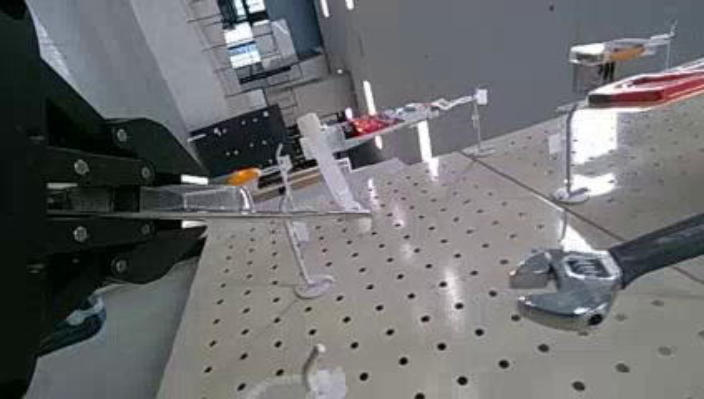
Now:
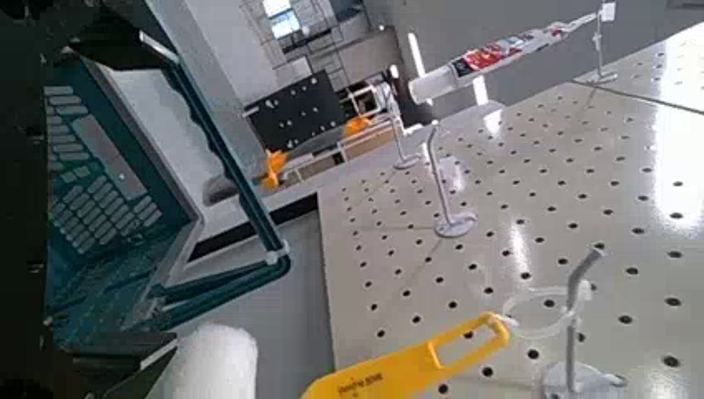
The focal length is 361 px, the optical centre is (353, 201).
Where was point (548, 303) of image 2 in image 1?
[363, 376]
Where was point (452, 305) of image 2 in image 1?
[279, 372]
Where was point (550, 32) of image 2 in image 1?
[430, 108]
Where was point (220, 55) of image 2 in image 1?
[170, 78]
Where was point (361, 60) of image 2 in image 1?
[317, 99]
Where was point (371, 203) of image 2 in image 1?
[250, 254]
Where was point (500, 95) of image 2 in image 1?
[442, 143]
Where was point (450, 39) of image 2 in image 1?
[400, 90]
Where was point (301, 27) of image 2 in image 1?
[261, 60]
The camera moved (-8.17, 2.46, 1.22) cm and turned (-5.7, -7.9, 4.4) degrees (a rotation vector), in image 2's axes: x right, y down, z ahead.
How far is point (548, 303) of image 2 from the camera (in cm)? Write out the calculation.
Match in image 1: (363, 376)
Lens distortion: small
Without the rotation = (363, 376) rotated by (5.7, 7.9, -4.4) degrees = (424, 333)
Shift in x = 424 − 548 = -124 px
Pixels from centre = 424 − 353 = 71 px
Depth = (focal length × move right − pixels from centre × move ahead) / shift = (361 × (-8.17) − 71 × 1.22) / (-124) = (-2949.37 − 86.62) / (-124) = -3035.99 / (-124) = 24.5 cm
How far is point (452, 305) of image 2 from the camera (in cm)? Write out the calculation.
Match in image 1: (279, 372)
Lens distortion: small
Without the rotation = (279, 372) rotated by (5.7, 7.9, -4.4) degrees = (343, 331)
Shift in x = 343 − 452 = -109 px
Pixels from centre = 343 − 353 = -10 px
Depth = (focal length × move right − pixels from centre × move ahead) / shift = (361 × (-8.17) − (-10) × 1.22) / (-109) = (-2949.37 − (-12.2)) / (-109) = -2937.17 / (-109) = 26.9 cm
